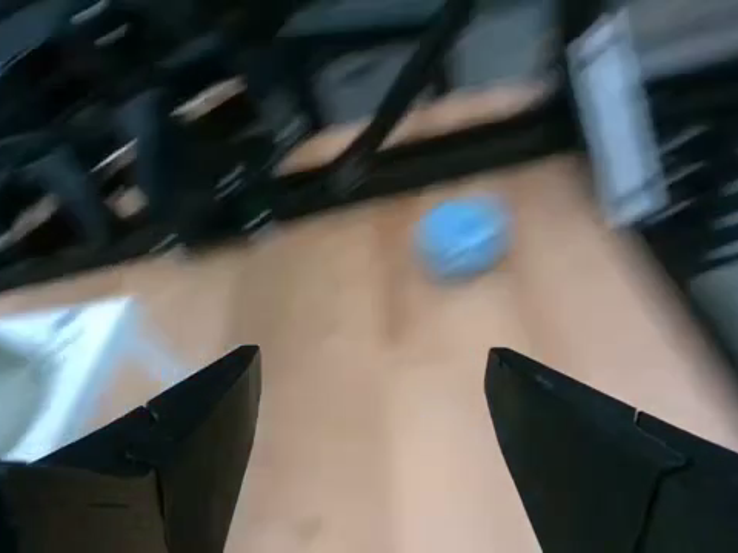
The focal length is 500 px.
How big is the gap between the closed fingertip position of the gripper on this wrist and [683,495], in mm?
63

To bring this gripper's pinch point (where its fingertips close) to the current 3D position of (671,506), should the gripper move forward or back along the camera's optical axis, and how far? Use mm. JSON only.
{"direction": "back", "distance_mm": 51}

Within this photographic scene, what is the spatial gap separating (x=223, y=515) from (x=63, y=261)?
586mm

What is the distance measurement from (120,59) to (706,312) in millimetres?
397

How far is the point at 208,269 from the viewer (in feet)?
1.634

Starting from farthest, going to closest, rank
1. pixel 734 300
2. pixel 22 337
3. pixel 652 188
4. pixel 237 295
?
pixel 237 295
pixel 652 188
pixel 734 300
pixel 22 337

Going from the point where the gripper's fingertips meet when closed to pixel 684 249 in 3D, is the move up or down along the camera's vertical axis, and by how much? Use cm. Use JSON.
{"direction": "up", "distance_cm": 3.9}

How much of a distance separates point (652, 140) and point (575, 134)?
74mm

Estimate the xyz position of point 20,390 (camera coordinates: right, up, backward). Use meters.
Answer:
(-0.139, -0.046, -0.185)

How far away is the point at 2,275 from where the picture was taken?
1.873 feet

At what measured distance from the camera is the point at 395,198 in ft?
1.657

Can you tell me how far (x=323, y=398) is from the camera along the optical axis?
35.2cm

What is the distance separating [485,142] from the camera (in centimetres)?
50.9

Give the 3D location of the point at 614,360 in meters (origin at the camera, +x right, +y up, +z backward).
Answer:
(0.152, -0.052, -0.322)

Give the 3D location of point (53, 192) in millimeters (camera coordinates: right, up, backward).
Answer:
(-201, 53, -298)

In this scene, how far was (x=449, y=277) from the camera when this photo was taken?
408 millimetres

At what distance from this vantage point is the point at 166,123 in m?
0.286

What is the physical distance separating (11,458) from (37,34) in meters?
0.239

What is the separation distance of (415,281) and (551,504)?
1.088ft

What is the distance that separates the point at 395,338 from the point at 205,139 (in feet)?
0.637

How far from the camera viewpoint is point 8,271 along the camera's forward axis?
1.881ft

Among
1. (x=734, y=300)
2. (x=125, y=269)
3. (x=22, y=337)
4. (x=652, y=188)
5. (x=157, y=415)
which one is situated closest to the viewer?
(x=157, y=415)

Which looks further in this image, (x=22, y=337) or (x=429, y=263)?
(x=429, y=263)

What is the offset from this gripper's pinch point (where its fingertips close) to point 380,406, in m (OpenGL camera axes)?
(0.007, -0.067, -0.227)

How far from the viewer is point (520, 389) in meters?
0.092

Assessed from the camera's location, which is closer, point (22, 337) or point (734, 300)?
point (22, 337)

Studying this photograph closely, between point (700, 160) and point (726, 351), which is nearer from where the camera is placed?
point (726, 351)
